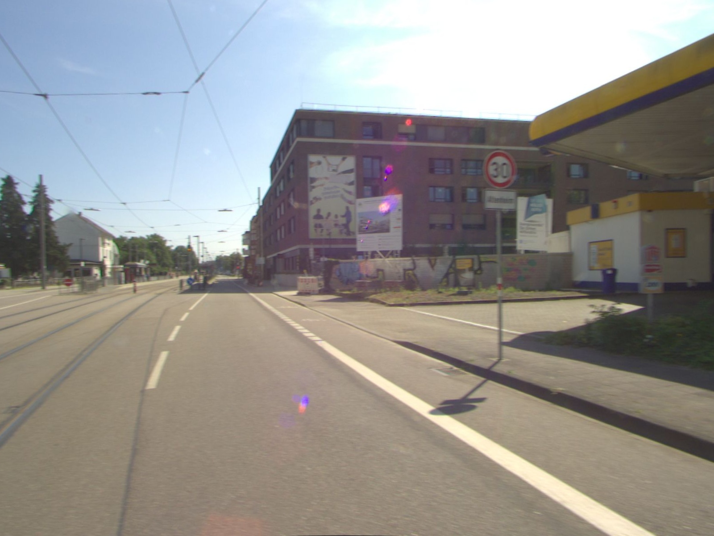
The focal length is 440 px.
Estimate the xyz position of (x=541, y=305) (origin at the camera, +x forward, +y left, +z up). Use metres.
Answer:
(15.86, -6.59, -1.30)

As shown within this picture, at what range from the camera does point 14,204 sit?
6713 cm

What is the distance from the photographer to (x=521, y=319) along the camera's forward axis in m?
13.2

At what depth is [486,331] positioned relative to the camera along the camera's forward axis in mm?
11489

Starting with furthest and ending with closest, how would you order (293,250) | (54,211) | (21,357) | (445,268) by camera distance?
(54,211), (293,250), (445,268), (21,357)

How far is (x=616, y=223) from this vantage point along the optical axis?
18.1m

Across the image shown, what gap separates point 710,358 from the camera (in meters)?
6.48

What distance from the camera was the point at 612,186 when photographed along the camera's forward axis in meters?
52.8

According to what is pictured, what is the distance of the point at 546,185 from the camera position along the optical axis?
51.0m

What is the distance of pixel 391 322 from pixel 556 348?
213 inches

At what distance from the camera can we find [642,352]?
24.4ft

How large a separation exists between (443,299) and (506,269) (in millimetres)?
6159

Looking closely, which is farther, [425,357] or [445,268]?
[445,268]

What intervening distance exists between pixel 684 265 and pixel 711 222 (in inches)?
70.1

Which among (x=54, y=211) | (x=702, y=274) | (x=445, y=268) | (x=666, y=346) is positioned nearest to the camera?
(x=666, y=346)

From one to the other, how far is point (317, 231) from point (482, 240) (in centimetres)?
1839

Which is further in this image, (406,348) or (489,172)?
(406,348)

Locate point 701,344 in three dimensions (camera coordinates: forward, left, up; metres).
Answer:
(6.92, -5.30, -1.13)

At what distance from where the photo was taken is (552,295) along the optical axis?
1751cm

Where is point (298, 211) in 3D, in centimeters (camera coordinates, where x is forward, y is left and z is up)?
(4493, 602, 555)

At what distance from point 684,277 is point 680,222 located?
6.41ft

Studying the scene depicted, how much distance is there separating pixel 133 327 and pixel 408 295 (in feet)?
38.7

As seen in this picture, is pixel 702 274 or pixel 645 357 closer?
pixel 645 357
